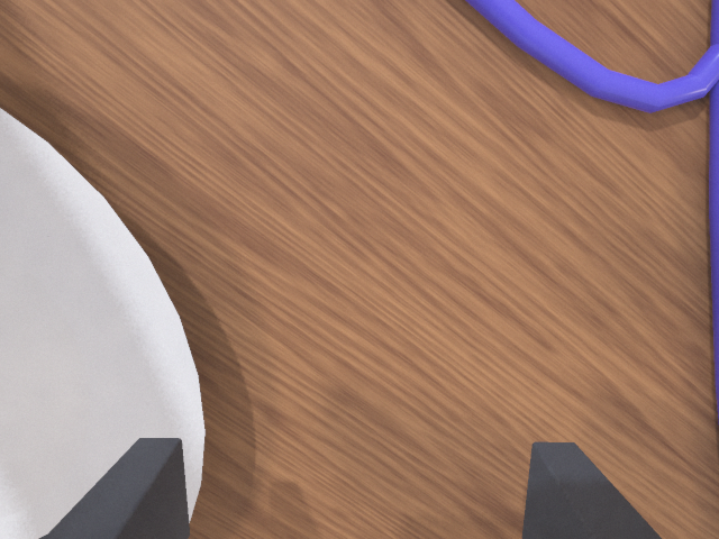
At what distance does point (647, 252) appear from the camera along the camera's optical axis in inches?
4.92

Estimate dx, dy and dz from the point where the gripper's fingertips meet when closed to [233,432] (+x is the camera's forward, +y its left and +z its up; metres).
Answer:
(0.048, 0.038, -0.006)

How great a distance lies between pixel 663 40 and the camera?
112mm

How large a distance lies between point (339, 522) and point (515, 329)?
85mm

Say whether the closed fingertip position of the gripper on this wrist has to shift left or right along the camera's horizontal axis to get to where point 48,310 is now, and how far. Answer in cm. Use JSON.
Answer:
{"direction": "left", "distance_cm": 8.5}

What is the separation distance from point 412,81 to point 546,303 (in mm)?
72

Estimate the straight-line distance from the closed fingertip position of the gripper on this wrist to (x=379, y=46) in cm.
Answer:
10.3

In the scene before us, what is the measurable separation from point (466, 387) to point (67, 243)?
11.5cm

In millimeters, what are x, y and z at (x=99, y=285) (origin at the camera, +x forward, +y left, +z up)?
(113, 66, -4)

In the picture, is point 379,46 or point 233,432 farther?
point 233,432

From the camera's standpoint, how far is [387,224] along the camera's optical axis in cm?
12.3

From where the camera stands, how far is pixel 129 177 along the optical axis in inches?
4.70

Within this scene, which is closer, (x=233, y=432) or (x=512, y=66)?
(x=512, y=66)

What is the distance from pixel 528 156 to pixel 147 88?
100mm

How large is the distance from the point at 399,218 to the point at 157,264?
6.8cm

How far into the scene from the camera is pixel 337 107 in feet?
0.378

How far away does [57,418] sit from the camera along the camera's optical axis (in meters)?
0.132

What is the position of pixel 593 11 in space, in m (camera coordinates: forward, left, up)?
(0.110, -0.058, 0.063)

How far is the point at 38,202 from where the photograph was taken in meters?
0.106

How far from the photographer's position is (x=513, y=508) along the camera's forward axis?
146 mm

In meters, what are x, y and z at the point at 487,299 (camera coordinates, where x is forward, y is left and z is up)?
(0.128, -0.036, -0.009)

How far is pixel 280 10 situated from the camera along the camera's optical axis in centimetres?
11.0

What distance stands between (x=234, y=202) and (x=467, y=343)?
77mm
